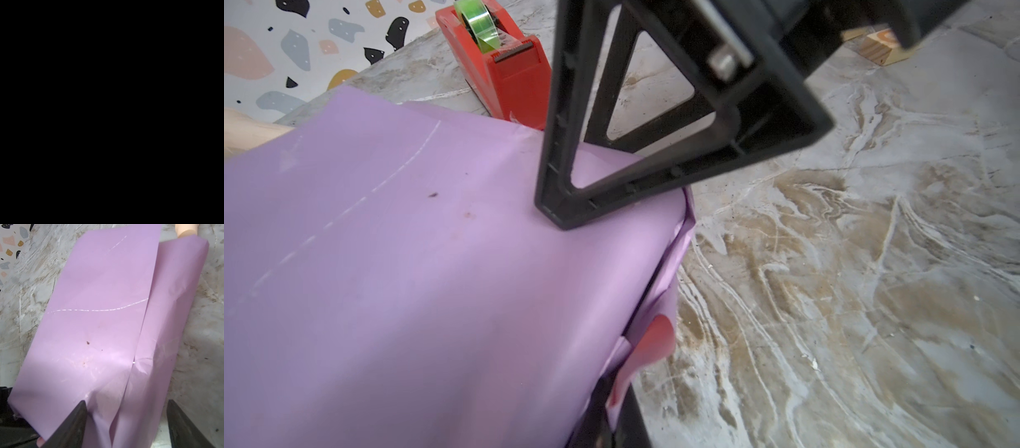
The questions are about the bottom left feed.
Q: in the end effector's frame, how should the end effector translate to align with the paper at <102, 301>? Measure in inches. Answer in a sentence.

That's 0.8 inches to the left and 2.5 inches up.

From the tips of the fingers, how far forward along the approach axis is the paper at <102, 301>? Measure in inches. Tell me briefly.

1.9 inches forward.

